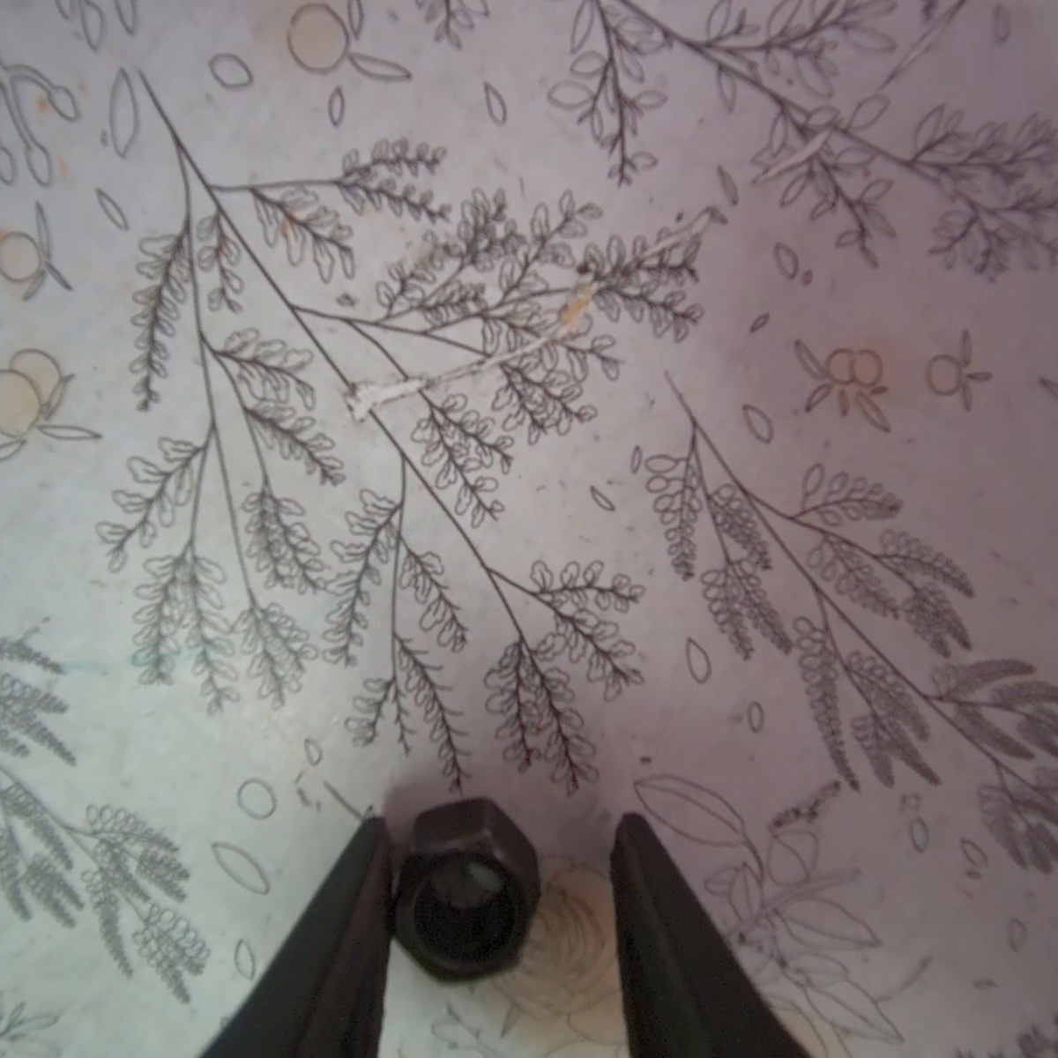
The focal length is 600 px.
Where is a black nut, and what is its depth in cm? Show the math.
Pixel: (465, 909)
Edges: (400, 869), (534, 911)
Span in pixels = √((534 - 400)² + (911 - 869)²) = 140 px
True span ≈ 2.1 cm
Depth = focal length · true span / span in pixels = 600 · 2.1 / 140 = 9.0 cm
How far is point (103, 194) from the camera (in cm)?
9.0
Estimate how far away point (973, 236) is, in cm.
9.4
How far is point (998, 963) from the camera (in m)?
0.103
